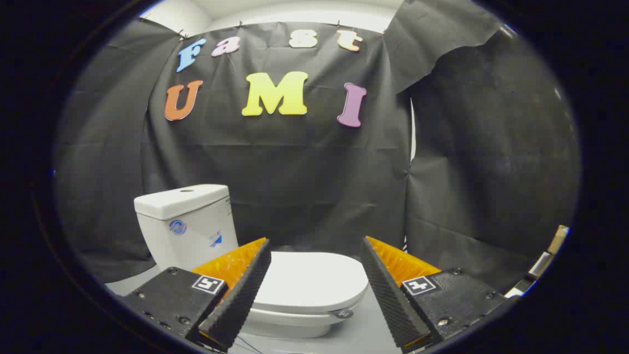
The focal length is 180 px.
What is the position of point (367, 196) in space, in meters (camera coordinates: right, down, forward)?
(0.339, 0.145, 1.110)

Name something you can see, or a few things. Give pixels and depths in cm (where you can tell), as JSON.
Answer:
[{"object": "black cloth wall", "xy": [315, 191], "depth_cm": 111.6}, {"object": "grey floor", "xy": [364, 334]}]

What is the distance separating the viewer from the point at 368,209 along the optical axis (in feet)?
3.638

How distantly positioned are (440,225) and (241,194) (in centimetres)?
114.1

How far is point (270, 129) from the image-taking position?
1012 millimetres

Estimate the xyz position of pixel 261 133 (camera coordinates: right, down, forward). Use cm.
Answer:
(-32.0, -30.0, 101.4)

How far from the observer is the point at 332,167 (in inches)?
43.05

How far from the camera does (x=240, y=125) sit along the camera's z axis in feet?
3.246

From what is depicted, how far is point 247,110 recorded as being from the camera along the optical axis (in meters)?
0.968

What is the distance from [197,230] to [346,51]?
1.387 meters

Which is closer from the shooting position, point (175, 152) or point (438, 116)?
point (438, 116)

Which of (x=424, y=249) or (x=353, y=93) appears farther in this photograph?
(x=353, y=93)

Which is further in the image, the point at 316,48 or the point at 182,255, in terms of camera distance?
the point at 316,48

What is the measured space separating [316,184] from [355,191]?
25.9 centimetres

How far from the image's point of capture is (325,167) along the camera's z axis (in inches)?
42.93

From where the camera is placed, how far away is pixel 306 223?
45.35 inches

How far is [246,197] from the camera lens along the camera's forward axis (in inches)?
42.78

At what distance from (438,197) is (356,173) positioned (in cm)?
55.3
